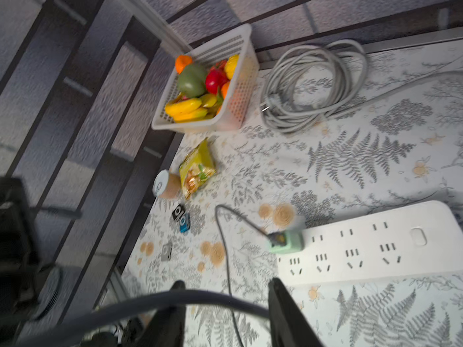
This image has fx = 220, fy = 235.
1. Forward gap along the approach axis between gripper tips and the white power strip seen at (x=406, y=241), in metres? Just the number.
0.140
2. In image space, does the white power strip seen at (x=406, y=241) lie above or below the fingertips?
above
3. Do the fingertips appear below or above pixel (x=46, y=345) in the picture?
above
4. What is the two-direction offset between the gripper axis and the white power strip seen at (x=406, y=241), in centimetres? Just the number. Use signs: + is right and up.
[21.9, -10.8]
